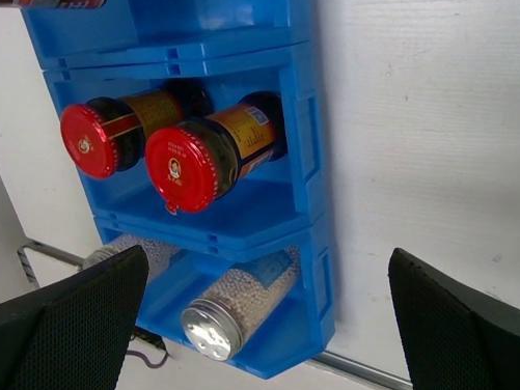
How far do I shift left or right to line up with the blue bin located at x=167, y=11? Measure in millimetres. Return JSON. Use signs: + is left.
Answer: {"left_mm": 114}
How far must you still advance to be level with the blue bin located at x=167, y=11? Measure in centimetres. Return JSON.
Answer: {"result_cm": 32.8}
